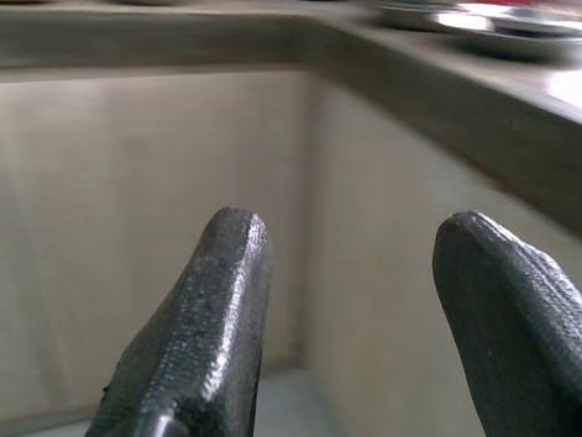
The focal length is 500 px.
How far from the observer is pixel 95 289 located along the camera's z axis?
908 millimetres

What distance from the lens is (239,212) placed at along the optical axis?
0.097 m

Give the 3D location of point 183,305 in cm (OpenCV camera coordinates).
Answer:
(-1.4, 1.2, 6.9)

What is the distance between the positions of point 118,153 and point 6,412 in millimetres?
574

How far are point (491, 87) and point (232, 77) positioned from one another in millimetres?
457

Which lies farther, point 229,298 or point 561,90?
point 561,90

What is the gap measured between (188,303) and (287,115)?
31.60 inches

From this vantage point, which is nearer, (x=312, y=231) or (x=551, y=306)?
(x=551, y=306)

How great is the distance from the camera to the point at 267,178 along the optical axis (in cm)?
89.6

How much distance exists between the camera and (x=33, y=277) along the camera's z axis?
2.831 ft

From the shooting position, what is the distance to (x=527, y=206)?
0.451 meters

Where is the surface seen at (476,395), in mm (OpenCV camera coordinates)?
(31, 29, 84)

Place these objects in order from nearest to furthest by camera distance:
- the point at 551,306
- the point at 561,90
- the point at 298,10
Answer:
1. the point at 551,306
2. the point at 561,90
3. the point at 298,10

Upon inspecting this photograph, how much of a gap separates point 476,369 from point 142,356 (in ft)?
0.176

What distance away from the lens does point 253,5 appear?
83.5cm

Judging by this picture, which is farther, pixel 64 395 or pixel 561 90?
pixel 64 395

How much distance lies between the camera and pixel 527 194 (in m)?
0.442

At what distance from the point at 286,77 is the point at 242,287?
2.573ft

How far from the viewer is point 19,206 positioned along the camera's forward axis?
792 mm

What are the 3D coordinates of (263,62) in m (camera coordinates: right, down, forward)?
(-0.044, -0.253, 0.798)

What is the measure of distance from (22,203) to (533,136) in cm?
72.8

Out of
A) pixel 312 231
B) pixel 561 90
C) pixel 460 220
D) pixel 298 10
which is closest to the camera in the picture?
pixel 460 220

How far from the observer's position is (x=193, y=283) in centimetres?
7.3
